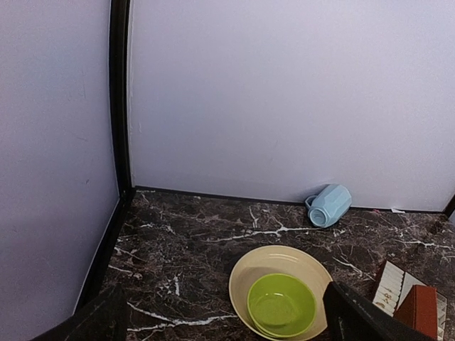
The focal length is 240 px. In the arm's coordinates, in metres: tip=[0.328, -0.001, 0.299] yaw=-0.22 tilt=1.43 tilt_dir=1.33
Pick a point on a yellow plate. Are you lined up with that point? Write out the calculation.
Yellow plate: at (263, 261)
Where the gripper would land, going straight down: below the picture
Gap right in the picture: about 0.116 m
Gap up in the picture: about 0.231 m
Picture right, in the arm's axes = (cos(yaw), sin(yaw)) = (cos(-0.22), sin(-0.22)) = (0.976, -0.218)
Picture up, in the arm's axes = (-sin(yaw), cos(yaw)) = (0.218, 0.976)
Move = gap right * picture right + gap up * picture up = 0.116 * (0.976, -0.218) + 0.231 * (0.218, 0.976) = (0.164, 0.200) m
Target = tip + move = (0.328, -0.001) + (0.164, 0.200) = (0.492, 0.199) m
Length of the move = sqrt(0.164^2 + 0.200^2) = 0.259 m
Lined up (within 0.02 m)? 0.259 >= 0.02, so no
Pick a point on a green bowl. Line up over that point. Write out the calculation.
Green bowl: at (281, 302)
Where the gripper would land, going straight down: below the picture
Gap right in the picture: about 0.138 m
Gap up in the picture: about 0.139 m
Picture right, in the arm's axes = (cos(yaw), sin(yaw)) = (cos(-0.22), sin(-0.22)) = (0.976, -0.218)
Picture up, in the arm's axes = (-sin(yaw), cos(yaw)) = (0.218, 0.976)
Move = gap right * picture right + gap up * picture up = 0.138 * (0.976, -0.218) + 0.139 * (0.218, 0.976) = (0.165, 0.106) m
Target = tip + move = (0.328, -0.001) + (0.165, 0.106) = (0.493, 0.105) m
Length of the move = sqrt(0.165^2 + 0.106^2) = 0.196 m
Lined up already (within 0.02 m)? 0.196 >= 0.02, so no
